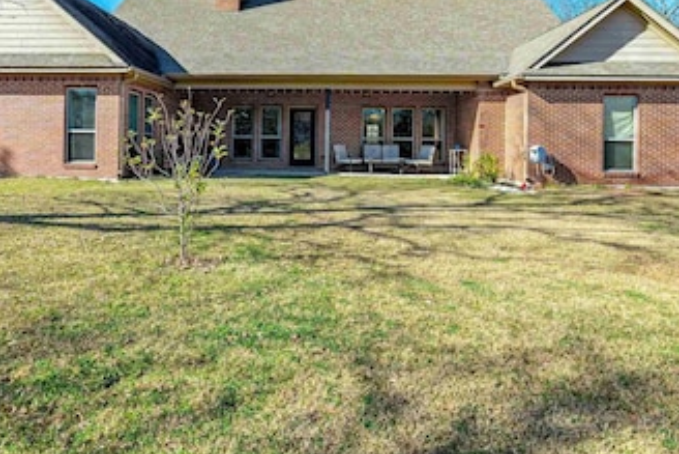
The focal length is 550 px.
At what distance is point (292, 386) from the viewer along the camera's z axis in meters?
3.41

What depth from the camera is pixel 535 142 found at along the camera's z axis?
13.9 meters

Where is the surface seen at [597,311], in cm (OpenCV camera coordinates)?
(213, 66, 498)

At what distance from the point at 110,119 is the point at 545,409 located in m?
12.4

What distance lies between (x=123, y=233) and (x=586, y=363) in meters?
5.75

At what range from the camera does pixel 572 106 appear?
13.8 meters

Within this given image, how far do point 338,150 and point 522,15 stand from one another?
7.84 m

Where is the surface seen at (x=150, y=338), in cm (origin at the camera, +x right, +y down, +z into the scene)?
(-136, 76, 395)

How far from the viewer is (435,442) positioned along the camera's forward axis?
2.94 meters

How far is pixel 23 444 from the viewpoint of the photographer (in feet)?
8.87

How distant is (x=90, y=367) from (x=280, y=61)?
13.3m

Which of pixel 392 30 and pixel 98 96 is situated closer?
pixel 98 96

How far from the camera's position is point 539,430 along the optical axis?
311cm

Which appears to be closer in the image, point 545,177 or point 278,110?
point 545,177

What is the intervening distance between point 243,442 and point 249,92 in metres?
16.3

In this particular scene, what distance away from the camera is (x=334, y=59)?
619 inches

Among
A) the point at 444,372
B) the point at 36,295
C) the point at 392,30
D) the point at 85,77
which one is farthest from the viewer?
the point at 392,30

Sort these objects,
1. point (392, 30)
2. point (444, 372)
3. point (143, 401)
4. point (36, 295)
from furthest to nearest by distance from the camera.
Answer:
point (392, 30)
point (36, 295)
point (444, 372)
point (143, 401)

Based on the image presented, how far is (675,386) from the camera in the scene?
3696 mm

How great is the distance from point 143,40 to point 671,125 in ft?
49.4

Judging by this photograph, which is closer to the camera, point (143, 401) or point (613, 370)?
point (143, 401)

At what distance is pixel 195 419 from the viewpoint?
2990 mm

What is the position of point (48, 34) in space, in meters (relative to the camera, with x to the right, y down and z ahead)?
(-7.43, -4.90, 12.79)
